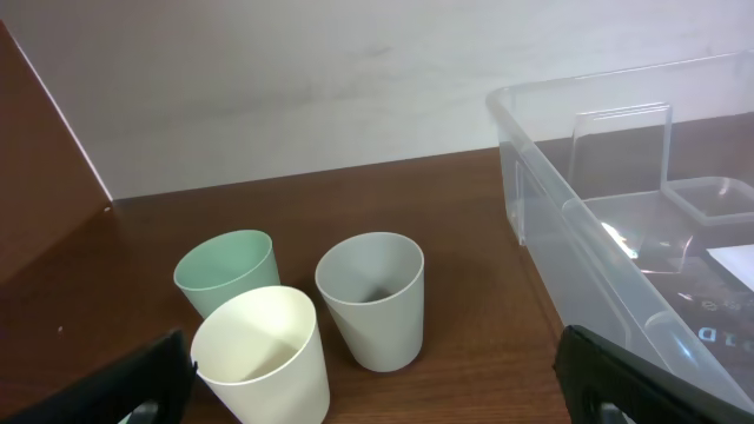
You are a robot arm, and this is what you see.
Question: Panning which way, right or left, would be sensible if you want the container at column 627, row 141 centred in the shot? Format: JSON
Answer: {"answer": "right"}

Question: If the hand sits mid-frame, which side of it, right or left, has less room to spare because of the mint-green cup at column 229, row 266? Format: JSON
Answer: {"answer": "left"}

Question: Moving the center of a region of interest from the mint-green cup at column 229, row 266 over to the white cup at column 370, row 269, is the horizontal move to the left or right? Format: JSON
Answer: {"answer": "right"}

